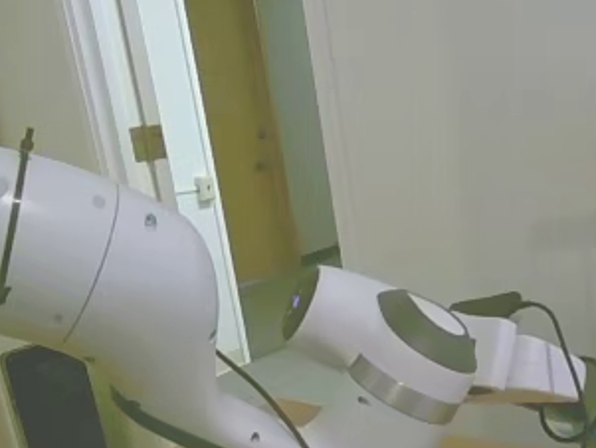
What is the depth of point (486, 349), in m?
0.673
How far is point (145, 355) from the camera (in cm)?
53.3
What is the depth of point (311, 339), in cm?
62.6
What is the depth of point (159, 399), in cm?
61.8
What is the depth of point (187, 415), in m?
0.652
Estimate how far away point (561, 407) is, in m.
0.795
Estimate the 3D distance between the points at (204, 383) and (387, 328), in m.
0.163
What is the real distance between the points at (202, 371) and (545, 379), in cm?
29.5
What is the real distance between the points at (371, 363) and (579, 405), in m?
0.293
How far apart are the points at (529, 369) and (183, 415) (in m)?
0.297
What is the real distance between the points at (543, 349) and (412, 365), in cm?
11.9
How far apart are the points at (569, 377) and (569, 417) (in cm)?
13.4
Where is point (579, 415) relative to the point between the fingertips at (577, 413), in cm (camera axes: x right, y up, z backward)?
0.0, -0.1, 1.0
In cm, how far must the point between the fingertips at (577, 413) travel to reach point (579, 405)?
1.3
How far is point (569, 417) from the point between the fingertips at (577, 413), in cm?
2.6
